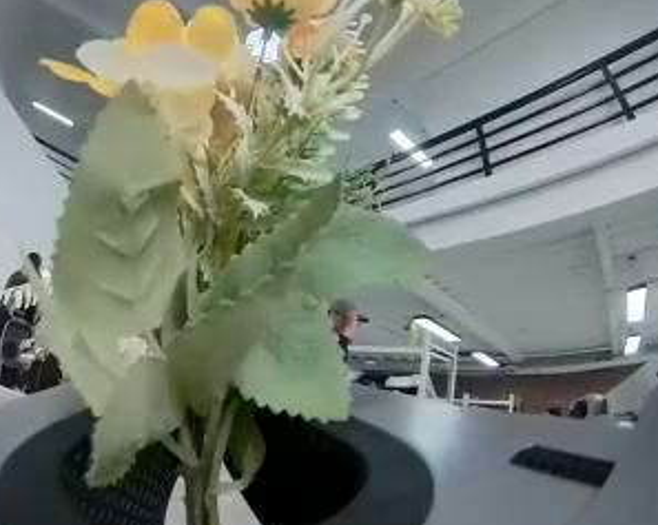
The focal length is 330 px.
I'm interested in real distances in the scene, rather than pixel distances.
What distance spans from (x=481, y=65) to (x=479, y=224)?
214.2cm

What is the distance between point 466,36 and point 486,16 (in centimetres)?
36.8

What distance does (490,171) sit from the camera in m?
3.25

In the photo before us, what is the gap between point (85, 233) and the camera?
61 mm

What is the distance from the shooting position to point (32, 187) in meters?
2.48

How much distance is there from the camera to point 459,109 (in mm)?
3953

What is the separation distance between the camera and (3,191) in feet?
7.18

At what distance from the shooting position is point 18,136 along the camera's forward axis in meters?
2.36

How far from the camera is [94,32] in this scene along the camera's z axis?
3434mm

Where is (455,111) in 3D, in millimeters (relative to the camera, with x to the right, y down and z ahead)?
(1618, -1727, 3990)

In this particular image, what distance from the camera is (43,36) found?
3.03 meters

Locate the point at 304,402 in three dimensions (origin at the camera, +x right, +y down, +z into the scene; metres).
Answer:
(-0.005, 0.035, 0.084)

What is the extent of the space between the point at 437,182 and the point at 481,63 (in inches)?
66.43

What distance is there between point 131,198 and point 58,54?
631.8 centimetres

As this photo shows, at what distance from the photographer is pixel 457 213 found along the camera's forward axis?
3.29 m

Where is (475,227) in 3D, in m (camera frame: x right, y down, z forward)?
(1.331, -0.286, 3.174)
